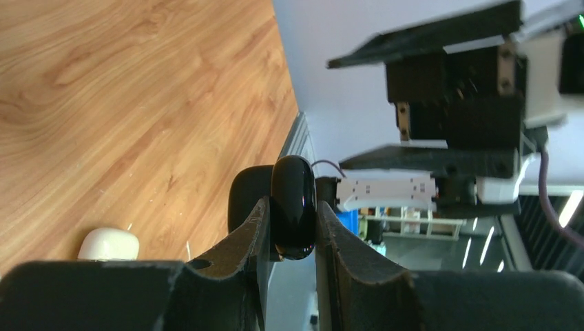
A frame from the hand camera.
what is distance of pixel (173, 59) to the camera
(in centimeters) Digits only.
37.3

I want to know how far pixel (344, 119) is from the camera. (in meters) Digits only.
0.899

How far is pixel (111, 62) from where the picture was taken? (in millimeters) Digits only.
290

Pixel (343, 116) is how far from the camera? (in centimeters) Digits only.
89.2

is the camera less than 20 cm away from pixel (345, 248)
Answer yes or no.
yes

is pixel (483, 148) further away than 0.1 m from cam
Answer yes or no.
yes

